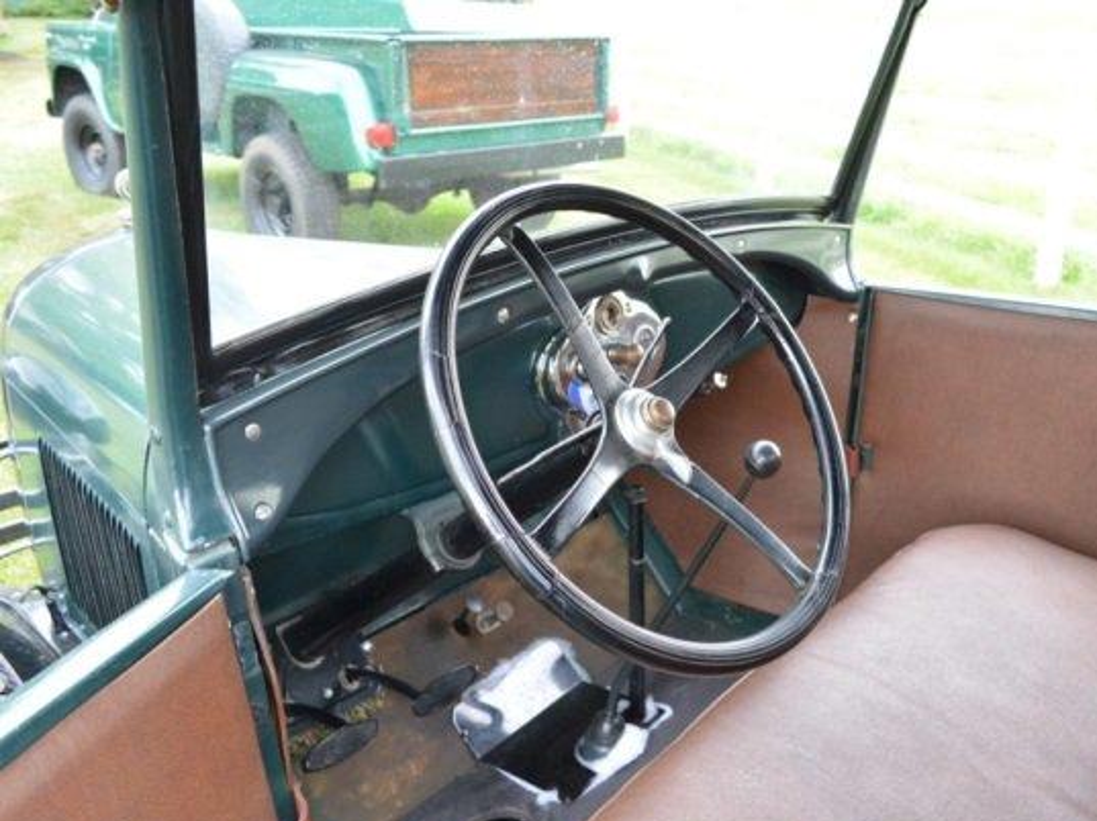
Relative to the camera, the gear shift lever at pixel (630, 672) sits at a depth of 1.84 metres.
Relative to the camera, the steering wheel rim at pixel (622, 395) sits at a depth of 1.46 metres.
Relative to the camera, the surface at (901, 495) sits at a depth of 1.97 metres.
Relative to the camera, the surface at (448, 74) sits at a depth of 1.48 metres.
